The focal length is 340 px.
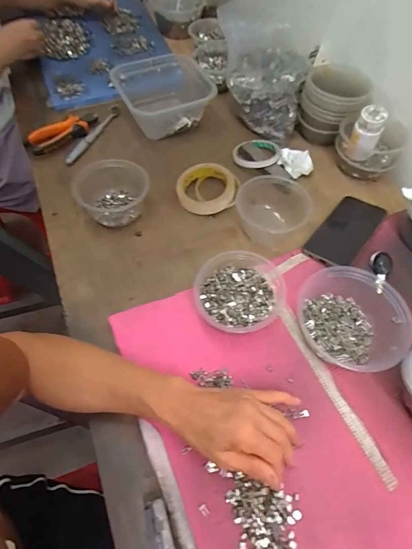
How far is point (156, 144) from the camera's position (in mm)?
673

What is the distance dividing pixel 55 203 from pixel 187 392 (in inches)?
16.15

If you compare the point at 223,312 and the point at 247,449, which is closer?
the point at 247,449

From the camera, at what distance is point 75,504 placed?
0.53 meters

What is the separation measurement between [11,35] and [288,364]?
865 mm

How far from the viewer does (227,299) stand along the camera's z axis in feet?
1.44

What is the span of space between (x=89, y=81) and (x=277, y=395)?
76.1 cm

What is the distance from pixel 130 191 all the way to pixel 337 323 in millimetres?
392

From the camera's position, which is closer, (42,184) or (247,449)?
(247,449)

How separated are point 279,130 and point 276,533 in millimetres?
634

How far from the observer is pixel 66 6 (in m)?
0.91

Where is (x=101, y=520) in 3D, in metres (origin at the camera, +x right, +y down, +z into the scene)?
(-0.162, 0.379, 0.529)

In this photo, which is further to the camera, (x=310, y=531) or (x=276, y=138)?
(x=276, y=138)

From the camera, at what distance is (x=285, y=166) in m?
0.62

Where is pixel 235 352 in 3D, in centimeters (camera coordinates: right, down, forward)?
(3.9, 10.2, 44.7)

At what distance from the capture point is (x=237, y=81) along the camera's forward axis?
63.1 cm

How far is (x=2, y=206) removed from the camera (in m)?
0.96

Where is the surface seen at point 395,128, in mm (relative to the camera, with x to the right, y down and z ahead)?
(331, -256, 600)

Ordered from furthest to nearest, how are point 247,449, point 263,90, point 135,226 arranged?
1. point 263,90
2. point 135,226
3. point 247,449

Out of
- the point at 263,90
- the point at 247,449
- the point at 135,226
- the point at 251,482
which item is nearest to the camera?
the point at 247,449

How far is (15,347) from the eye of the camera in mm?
380

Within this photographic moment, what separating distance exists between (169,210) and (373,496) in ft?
1.54

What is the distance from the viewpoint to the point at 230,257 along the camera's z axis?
46.1 cm
